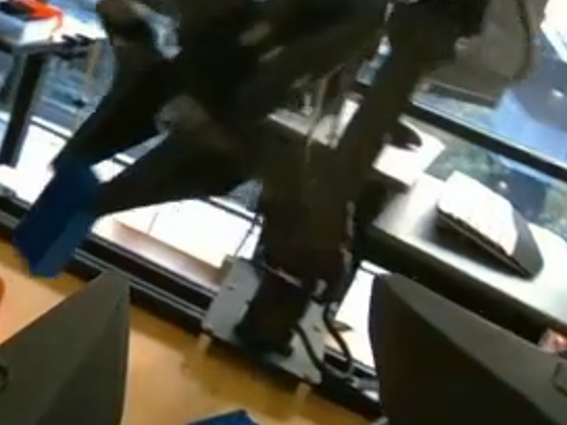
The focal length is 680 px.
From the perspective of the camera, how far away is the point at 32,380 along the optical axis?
67 mm

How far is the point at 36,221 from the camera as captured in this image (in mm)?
367

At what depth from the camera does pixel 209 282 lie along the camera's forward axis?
2.542 feet

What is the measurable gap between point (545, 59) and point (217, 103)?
3.369 m

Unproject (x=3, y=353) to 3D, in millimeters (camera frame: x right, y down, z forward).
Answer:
(-32, 16, 73)

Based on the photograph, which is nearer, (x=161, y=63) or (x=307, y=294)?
(x=161, y=63)

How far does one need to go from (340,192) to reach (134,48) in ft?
0.992

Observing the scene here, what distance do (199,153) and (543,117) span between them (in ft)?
11.189

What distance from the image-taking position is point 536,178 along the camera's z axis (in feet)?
11.620

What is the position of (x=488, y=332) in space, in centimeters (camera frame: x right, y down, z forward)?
(2.5, 1.5, 8.8)

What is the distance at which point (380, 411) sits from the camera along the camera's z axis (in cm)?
68.6

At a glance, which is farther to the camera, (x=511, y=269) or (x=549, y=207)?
(x=549, y=207)

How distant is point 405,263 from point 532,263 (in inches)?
11.81

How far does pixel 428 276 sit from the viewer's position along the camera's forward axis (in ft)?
3.494

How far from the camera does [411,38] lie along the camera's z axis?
633mm

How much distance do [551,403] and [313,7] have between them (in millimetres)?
316

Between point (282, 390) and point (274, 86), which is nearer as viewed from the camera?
point (274, 86)

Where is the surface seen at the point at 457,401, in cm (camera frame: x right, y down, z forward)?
(1.9, 2.1, 8.0)

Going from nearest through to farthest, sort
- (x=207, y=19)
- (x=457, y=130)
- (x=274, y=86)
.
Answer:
(x=207, y=19) → (x=274, y=86) → (x=457, y=130)

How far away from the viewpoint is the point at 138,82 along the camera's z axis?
37.9 cm

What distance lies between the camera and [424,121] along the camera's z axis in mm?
3528

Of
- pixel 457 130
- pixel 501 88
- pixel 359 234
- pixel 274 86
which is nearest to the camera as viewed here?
pixel 274 86

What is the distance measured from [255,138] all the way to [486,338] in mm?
295
